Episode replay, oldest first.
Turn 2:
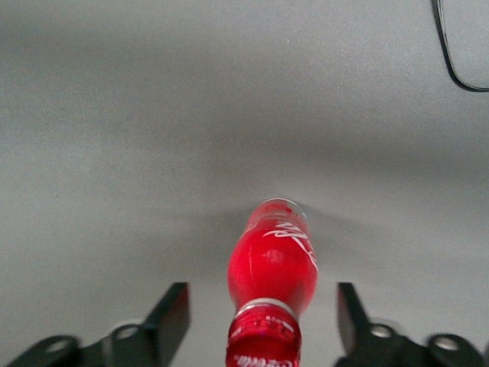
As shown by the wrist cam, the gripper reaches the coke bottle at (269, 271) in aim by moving up.
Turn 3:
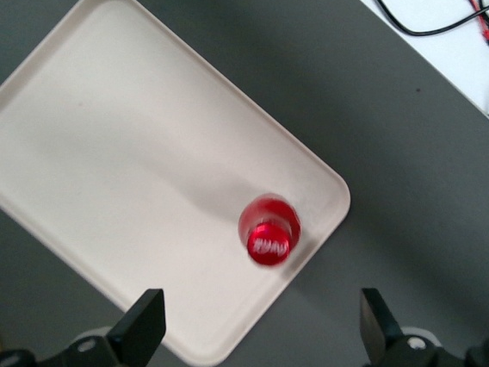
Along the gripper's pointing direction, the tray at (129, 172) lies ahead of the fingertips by 225 millimeters.
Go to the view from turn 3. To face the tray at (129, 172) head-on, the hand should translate 161 millimeters left and 34 millimeters up.
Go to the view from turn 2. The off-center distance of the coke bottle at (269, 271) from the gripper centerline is 5 millimeters right.
